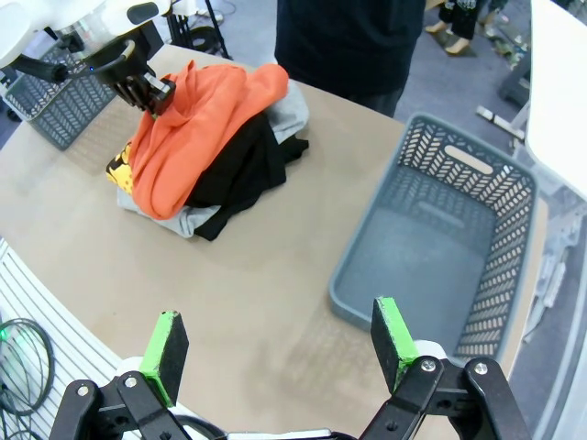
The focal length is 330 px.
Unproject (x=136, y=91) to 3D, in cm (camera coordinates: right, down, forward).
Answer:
(-19.4, -16.8, 35.7)

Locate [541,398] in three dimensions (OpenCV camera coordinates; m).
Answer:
(1.165, 0.802, 1.099)

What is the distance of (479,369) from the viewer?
86mm

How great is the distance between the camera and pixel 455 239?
49.5 centimetres

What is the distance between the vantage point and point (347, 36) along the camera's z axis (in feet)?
1.976

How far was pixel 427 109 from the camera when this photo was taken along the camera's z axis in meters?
1.740

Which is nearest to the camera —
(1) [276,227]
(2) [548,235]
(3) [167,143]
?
(3) [167,143]

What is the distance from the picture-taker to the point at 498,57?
197.8 centimetres

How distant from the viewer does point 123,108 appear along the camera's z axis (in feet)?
2.052

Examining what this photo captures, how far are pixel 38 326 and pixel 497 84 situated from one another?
260.9 cm

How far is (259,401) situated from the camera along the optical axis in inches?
16.38

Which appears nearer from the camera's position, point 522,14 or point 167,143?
point 167,143

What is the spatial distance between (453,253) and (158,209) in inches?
17.40

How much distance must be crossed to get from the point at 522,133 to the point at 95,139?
2.133 meters

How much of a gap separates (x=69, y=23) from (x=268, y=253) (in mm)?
402

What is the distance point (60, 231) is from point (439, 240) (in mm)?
665

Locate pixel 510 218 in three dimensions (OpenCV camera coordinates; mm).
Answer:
(344, -14, 452)

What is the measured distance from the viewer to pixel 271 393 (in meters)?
0.420

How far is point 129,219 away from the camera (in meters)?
0.524

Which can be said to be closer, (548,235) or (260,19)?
(548,235)

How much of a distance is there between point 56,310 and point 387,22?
0.812m

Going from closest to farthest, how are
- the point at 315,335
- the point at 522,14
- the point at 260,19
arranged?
the point at 315,335
the point at 260,19
the point at 522,14

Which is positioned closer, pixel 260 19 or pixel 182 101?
pixel 182 101
